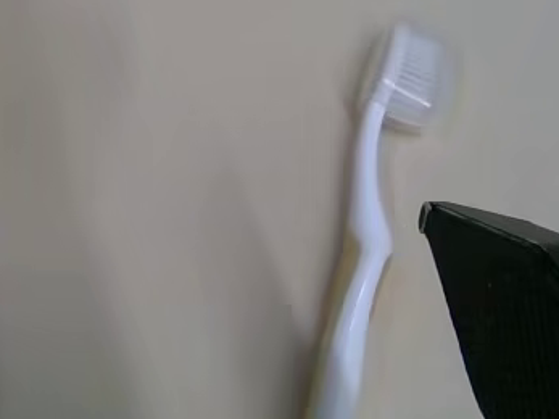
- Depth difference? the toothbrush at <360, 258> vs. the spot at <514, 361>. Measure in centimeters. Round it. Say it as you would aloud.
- eight centimetres
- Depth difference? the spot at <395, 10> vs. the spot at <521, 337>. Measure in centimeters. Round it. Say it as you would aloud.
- thirteen centimetres
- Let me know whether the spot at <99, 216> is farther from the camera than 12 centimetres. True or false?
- true
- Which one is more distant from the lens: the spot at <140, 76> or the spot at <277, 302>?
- the spot at <140, 76>
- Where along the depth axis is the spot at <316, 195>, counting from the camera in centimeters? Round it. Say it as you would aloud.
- eighteen centimetres
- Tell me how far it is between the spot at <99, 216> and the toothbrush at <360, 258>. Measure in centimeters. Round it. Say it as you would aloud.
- seven centimetres
